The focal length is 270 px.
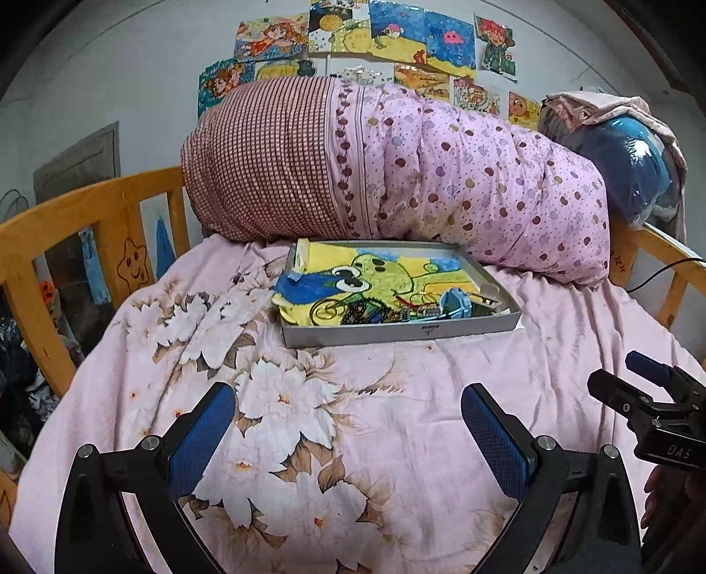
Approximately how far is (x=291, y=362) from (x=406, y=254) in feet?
1.133

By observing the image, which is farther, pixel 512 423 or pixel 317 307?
pixel 317 307

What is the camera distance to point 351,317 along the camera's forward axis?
0.354 m

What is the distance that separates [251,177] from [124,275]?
0.296 m

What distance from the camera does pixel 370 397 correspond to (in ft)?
0.846

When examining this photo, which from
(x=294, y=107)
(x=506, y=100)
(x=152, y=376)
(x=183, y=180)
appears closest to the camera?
(x=152, y=376)

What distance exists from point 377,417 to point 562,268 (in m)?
0.525

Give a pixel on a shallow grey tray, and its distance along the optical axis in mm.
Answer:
[397,331], 330 mm

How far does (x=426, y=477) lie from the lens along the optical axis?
0.600 feet

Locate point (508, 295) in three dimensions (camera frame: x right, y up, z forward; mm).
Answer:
(262, 20, 389)

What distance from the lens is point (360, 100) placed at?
1.351 ft

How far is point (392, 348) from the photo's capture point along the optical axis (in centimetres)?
32.7

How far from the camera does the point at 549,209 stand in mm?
415

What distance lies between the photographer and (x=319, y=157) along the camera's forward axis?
436 mm

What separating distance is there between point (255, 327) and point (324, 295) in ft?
0.467

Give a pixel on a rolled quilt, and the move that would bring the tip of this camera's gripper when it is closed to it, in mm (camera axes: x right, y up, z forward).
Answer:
(419, 177), offset (133, 277, 322)

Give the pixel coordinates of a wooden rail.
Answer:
(88,208)

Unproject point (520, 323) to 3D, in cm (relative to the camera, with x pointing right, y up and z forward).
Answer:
(28.0, -2.7, 37.8)

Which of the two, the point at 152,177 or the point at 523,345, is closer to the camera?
the point at 523,345

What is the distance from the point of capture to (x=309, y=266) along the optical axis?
19.25 inches
